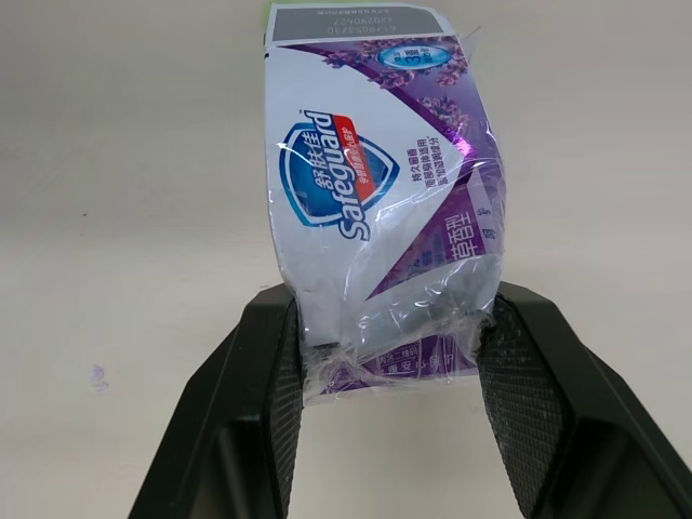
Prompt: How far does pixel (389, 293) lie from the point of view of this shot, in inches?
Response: Roughly 3.3 in.

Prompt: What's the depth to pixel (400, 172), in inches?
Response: About 3.5 in.

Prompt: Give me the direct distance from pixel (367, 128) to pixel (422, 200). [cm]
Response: About 2.2 cm apart.

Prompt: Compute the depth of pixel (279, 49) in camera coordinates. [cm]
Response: 10.8 cm or so.

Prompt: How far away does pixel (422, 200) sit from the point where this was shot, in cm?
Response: Close to 8.7 cm.

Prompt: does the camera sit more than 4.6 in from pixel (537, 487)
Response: no

